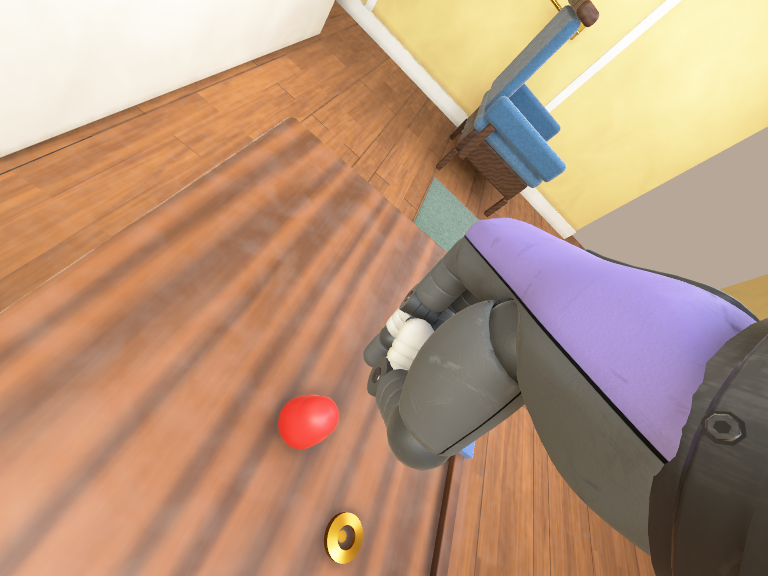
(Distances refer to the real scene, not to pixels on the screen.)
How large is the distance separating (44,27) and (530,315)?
1.429m

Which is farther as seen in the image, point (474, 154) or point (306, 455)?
point (474, 154)

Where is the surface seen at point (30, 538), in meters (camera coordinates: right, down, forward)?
(-0.257, 0.182, 0.235)

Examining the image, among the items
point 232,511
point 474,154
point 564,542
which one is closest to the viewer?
point 232,511

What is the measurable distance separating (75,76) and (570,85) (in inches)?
134.43

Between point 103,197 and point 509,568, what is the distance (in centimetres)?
225.7

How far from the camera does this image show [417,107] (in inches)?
118.44

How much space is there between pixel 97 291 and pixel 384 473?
0.379m

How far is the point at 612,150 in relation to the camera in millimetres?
3129

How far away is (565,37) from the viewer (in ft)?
6.272

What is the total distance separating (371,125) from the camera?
239.7 cm

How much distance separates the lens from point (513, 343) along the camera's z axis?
0.076m

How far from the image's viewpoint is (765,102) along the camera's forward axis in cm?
258.2

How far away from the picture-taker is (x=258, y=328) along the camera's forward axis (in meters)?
0.397

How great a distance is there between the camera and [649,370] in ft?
0.163

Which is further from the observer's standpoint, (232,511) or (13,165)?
(13,165)

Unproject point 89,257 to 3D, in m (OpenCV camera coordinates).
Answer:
(-0.298, -0.031, 0.328)

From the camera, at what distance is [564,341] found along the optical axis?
2.41 inches

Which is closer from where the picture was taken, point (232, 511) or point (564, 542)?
point (232, 511)

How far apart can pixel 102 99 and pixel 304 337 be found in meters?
1.422

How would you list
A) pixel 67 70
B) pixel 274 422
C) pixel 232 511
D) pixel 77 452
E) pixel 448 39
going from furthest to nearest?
1. pixel 448 39
2. pixel 67 70
3. pixel 274 422
4. pixel 232 511
5. pixel 77 452

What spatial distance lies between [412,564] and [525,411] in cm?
190.6

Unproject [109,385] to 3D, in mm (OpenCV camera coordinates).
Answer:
(-250, 89, 295)
